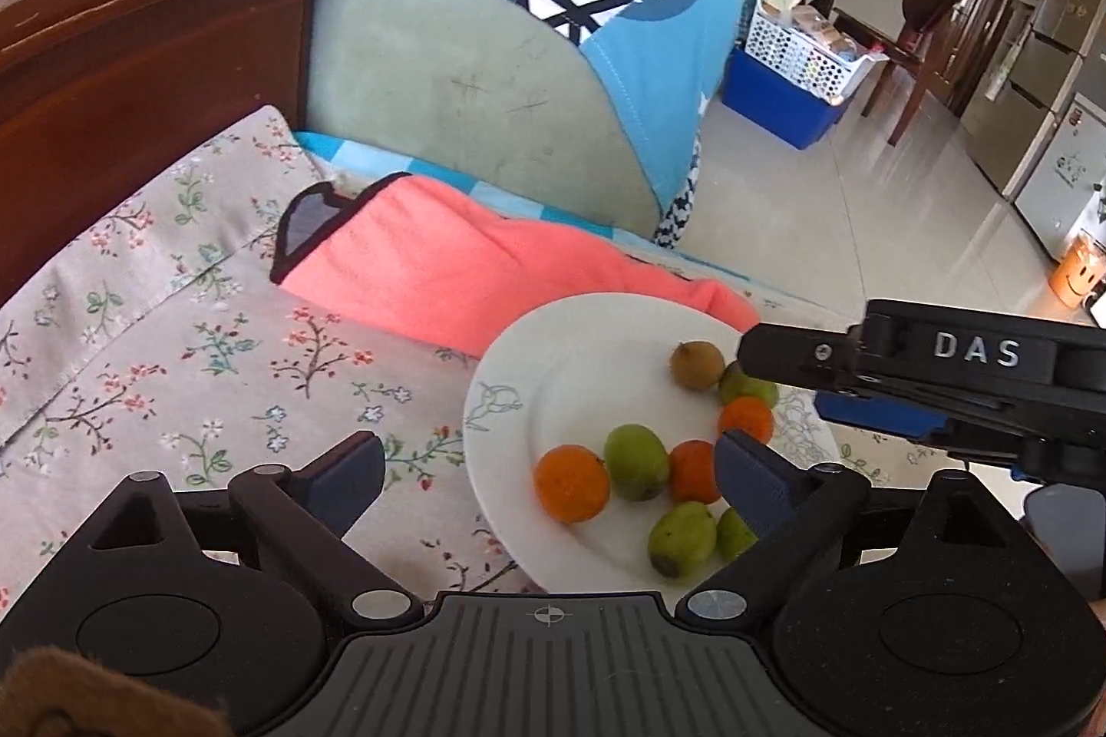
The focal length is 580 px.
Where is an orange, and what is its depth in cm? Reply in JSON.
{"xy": [569, 477], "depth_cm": 22.0}
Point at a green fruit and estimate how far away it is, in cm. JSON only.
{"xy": [637, 464], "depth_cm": 23.8}
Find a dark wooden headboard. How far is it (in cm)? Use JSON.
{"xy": [91, 68], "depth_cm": 20.6}
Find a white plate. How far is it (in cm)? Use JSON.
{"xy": [582, 366], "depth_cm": 29.9}
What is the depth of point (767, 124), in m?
1.661
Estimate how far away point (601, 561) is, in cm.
21.8
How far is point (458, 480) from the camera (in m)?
0.241
